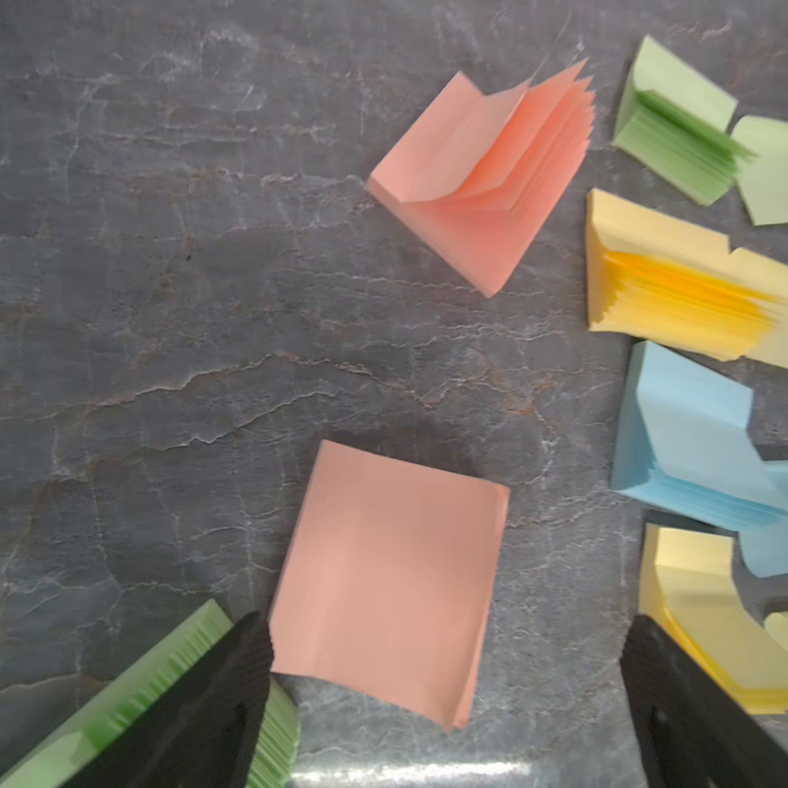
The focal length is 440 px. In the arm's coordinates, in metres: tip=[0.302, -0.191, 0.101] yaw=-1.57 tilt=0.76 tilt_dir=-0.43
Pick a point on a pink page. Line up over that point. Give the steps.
Pink page: pixel (389, 572)
Where the gripper would land: (368, 579)
Gap right in the picture ≈ 0.007 m
Gap up in the picture ≈ 0.002 m
Picture right, in the arm's axes = (cos(yaw), sin(yaw)) = (cos(-1.57), sin(-1.57)) = (0.001, -1.000)
Picture up, in the arm's axes = (-sin(yaw), cos(yaw)) = (1.000, 0.001)
Move = gap right × picture right + gap up × picture up = 0.007 × (0.001, -1.000) + 0.002 × (1.000, 0.001) = (0.002, -0.007) m
Target = tip + move = (0.302, -0.191) + (0.002, -0.007) = (0.304, -0.198) m
Distance to move = √(0.002² + (-0.007)²) = 0.007 m
Lined up already (within 0.02 m)? 0.007 < 0.02, so yes
